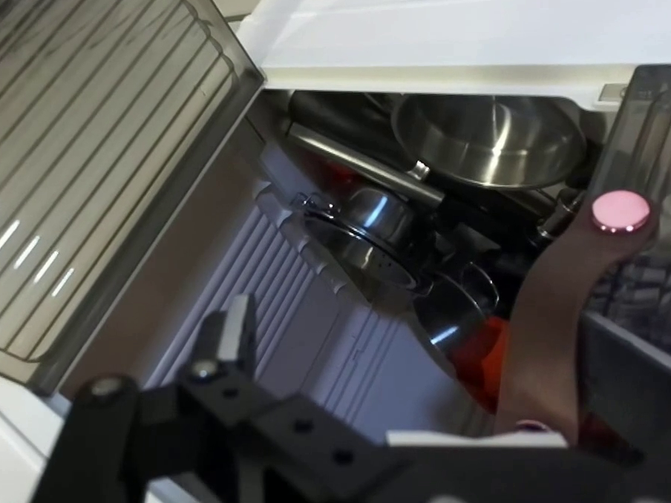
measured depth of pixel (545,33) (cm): 22.4
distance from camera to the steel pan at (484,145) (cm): 32.4
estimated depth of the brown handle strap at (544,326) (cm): 15.7
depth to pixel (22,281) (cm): 23.6
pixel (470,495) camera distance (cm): 7.7
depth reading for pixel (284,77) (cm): 30.5
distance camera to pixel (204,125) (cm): 30.2
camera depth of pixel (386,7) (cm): 28.6
